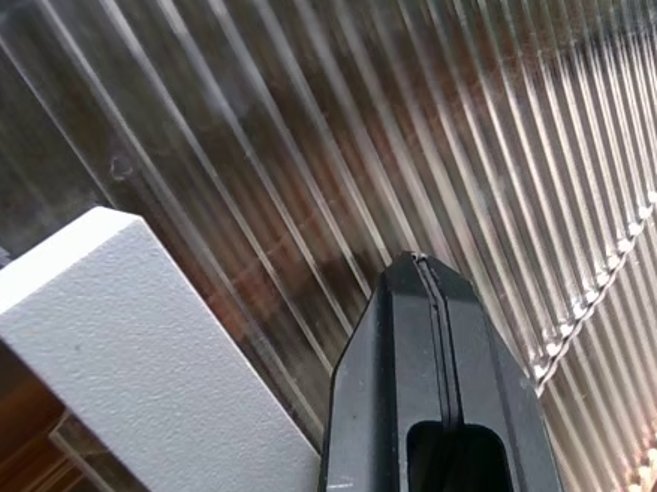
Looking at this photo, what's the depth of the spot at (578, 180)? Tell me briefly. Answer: Somewhere near 147mm.
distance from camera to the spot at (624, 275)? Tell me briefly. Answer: The spot at (624, 275) sits about 161mm away.
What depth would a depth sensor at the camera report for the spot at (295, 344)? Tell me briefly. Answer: 99mm or so.
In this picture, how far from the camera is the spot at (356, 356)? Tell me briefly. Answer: Roughly 82mm from the viewpoint.
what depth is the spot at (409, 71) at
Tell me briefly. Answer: 111mm.
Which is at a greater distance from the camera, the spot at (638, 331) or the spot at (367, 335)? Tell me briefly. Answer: Probably the spot at (638, 331).
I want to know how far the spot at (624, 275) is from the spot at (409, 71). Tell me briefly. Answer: About 94mm, straight-line.
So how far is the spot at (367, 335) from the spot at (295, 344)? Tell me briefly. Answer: About 17mm.
